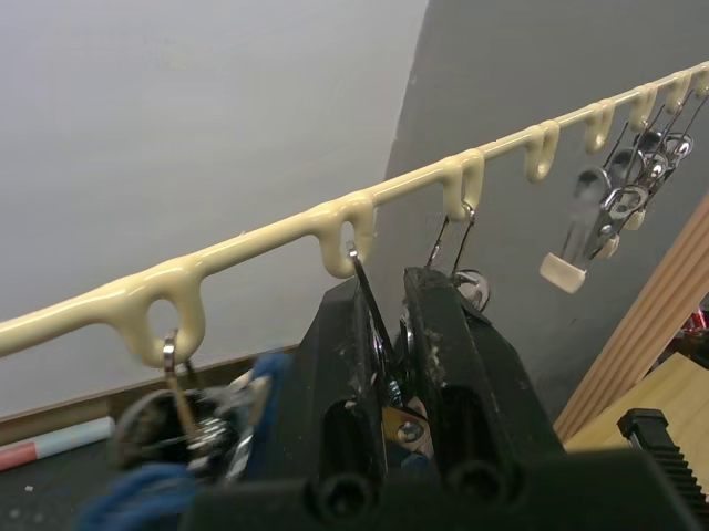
- Can you estimate how far pixel (120,112) is from pixel (47,34)?
Options: 21.3 centimetres | 13.2 centimetres
- 13.2 centimetres
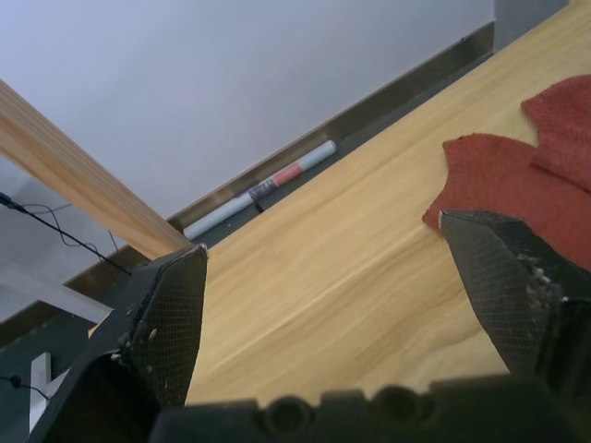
- Can you estimate how far pixel (464,393) is from pixel (217,229)?
Options: 252.8 centimetres | 120.9 centimetres
- 120.9 centimetres
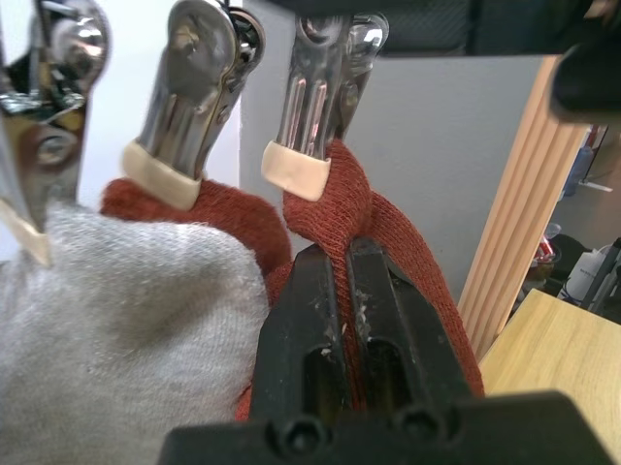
- Can you estimate how far the metal clip near (310,108) is from the rust-red sock near (217,207)?
Options: 5.3 centimetres | 2.0 centimetres | 1.2 centimetres | 3.2 centimetres
- 3.2 centimetres
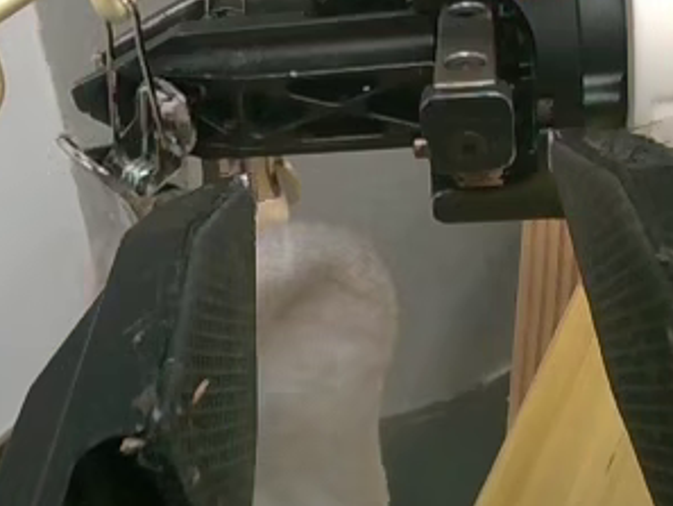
- Can you estimate how far pixel (123,307) is from pixel (540,257)?
Options: 67.5 centimetres | 44.1 centimetres
- 44.1 centimetres
